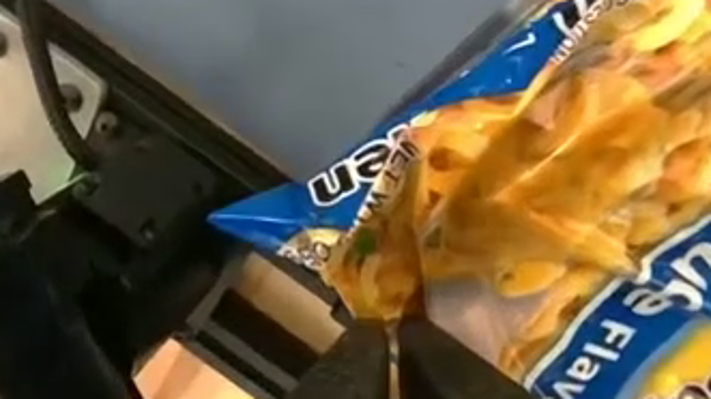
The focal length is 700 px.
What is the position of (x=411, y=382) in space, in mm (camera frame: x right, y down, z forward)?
(7, 23, 88)

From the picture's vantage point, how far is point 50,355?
0.413 feet

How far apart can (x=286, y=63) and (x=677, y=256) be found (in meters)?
0.142

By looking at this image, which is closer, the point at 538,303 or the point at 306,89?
the point at 538,303

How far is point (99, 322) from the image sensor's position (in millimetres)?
174

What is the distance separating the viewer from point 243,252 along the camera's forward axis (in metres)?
0.231

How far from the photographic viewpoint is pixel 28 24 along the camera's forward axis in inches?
7.36

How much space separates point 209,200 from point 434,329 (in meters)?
0.126

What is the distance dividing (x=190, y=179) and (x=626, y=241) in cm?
13.4

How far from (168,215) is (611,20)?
12.6 centimetres

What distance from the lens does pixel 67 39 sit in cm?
23.0

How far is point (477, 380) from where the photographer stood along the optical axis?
0.080m

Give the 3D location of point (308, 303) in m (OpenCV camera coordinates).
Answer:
(-0.017, 0.037, 0.245)

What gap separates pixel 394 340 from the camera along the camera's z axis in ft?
0.319

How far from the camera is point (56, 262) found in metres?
0.165

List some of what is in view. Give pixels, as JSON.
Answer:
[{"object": "top yellow-and-blue packet", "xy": [385, 269]}]

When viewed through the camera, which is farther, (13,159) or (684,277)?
(13,159)

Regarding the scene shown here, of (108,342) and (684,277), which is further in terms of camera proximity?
(108,342)
